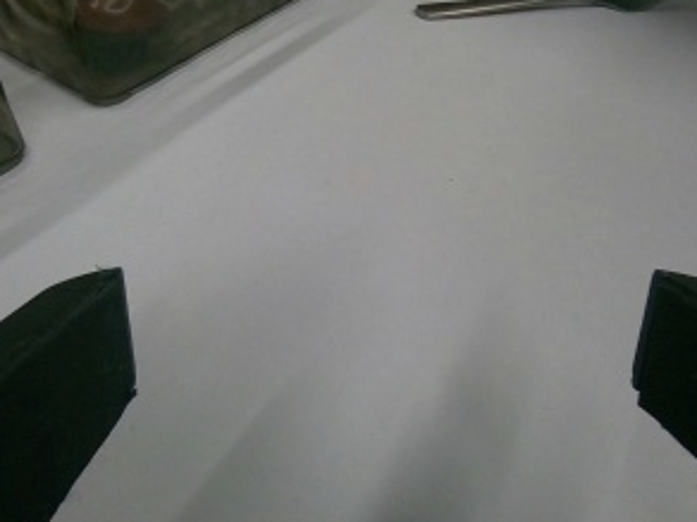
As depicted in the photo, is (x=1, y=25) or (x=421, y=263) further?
(x=1, y=25)

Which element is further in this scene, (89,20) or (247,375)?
(89,20)

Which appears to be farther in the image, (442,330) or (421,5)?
(421,5)

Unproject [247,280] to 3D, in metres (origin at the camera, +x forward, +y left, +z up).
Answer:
(0.159, 0.031, -0.006)

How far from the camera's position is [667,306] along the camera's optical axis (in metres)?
0.08

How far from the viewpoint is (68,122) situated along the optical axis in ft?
0.63

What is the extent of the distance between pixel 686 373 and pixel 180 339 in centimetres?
11.7

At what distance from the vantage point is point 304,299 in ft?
0.52

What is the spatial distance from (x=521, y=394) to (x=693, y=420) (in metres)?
0.07

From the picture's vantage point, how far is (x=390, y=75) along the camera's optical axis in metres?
0.24

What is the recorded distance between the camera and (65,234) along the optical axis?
0.526ft

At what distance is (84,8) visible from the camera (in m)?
0.17

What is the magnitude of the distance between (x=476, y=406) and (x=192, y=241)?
0.326 ft

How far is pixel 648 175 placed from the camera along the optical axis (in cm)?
21.9

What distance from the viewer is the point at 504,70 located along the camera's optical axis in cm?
25.7

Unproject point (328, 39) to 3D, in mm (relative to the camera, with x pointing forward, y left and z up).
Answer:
(254, 10, 110)

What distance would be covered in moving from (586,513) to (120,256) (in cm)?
14.7
